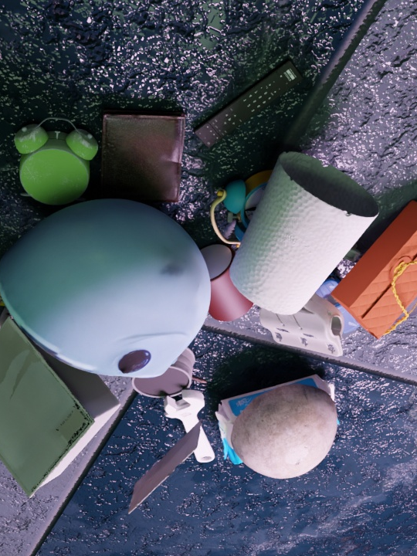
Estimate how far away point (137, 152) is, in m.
0.84
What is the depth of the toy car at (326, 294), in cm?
105.0
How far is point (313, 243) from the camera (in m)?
0.80
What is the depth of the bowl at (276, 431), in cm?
112.0
